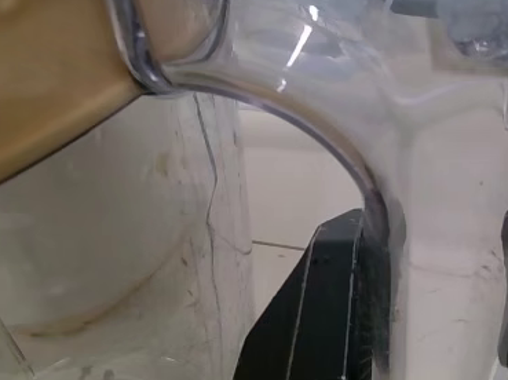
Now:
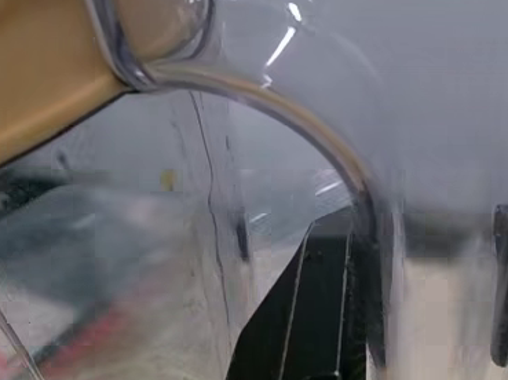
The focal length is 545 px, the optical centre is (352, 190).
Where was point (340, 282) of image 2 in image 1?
on the gripper
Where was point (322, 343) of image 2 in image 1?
on the gripper
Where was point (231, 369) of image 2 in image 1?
on the gripper
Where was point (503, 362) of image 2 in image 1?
on the gripper
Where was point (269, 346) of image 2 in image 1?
on the gripper
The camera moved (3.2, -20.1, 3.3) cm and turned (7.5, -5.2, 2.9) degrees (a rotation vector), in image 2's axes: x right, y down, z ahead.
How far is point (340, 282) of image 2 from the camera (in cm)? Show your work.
Same point in image 1: it moves with the camera, so can't triangulate
Estimated depth ≈ 6.9 cm
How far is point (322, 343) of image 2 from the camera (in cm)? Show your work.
Same point in image 1: it moves with the camera, so can't triangulate
Estimated depth ≈ 6.4 cm
